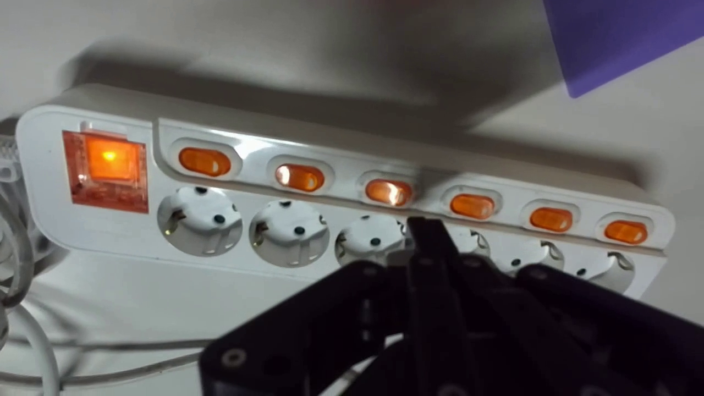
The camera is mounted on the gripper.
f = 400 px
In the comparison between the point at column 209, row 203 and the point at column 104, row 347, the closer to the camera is the point at column 209, row 203.
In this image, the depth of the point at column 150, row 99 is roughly 175 mm.
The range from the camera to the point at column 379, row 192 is 179 mm.
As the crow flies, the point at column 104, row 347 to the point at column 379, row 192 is 233 mm.
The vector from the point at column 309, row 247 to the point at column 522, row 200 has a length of 102 mm.
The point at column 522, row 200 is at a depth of 184 mm.
